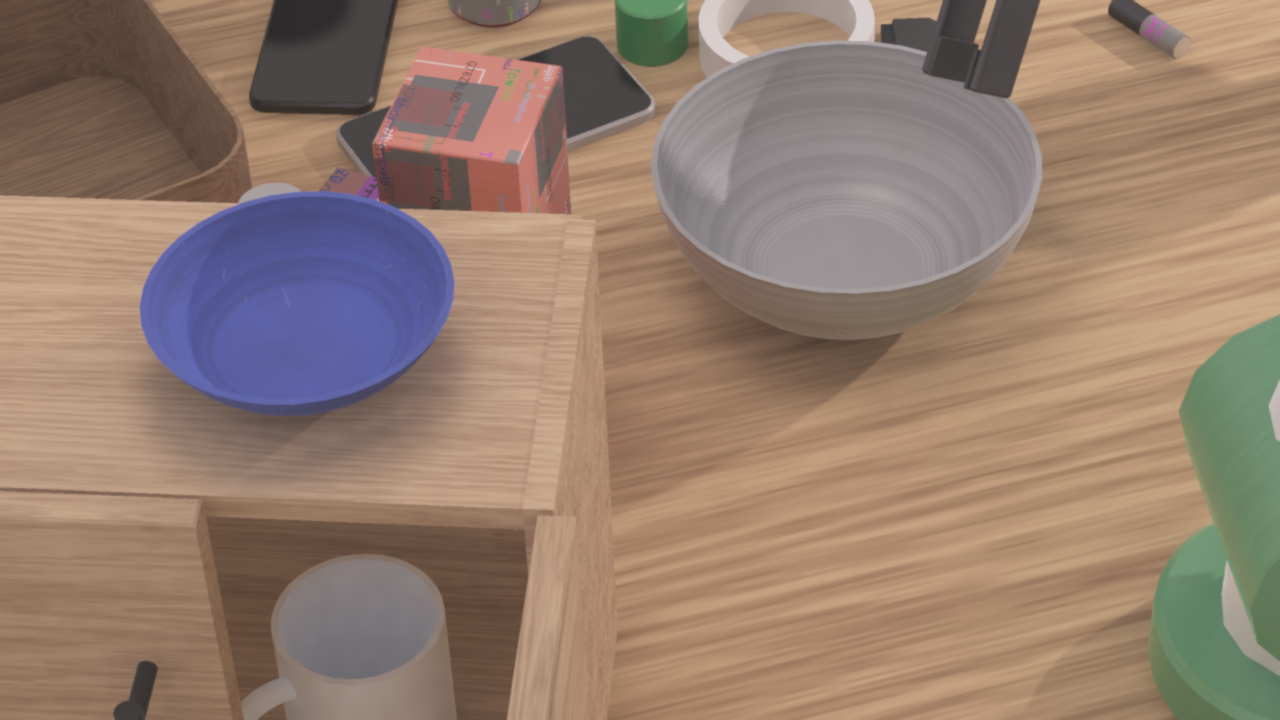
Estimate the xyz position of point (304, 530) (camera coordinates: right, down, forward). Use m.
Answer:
(-0.149, 0.076, 1.365)

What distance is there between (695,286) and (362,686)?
0.385 meters

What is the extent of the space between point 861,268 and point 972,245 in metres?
0.057

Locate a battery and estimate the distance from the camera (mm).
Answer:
[1150, 27], 1676 mm

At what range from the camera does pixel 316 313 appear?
1183 millimetres

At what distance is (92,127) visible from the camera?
5.436 ft

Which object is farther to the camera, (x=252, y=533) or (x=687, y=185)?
(x=687, y=185)

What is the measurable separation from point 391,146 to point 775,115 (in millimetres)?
303

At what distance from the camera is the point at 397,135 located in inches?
53.01

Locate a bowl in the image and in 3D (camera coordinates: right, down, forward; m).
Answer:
(844, 187), at (0.106, -0.089, 1.592)

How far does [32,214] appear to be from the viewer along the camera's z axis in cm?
123.7

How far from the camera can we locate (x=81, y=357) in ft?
3.857

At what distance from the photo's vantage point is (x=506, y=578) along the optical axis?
137.6 cm

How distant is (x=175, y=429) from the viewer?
45.11 inches

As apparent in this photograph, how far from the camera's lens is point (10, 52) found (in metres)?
1.655

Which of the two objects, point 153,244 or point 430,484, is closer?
point 430,484

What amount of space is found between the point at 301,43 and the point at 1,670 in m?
0.599

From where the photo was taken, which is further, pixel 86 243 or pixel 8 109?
pixel 8 109

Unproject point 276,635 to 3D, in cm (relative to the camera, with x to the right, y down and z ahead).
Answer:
(-14.9, 11.3, 125.9)
